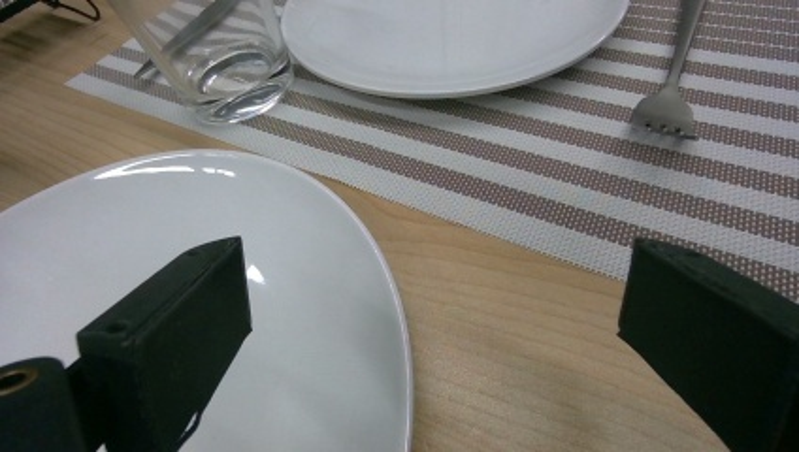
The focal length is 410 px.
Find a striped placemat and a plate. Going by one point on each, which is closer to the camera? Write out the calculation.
Striped placemat: at (524, 162), depth ≈ 18.1 cm
Plate: at (423, 49), depth ≈ 23.4 cm
Depths: 18.1 < 23.4
Answer: striped placemat
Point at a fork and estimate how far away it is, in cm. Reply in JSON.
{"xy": [662, 113], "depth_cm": 18.4}
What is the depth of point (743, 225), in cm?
15.0
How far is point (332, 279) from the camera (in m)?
0.145
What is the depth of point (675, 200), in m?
0.160
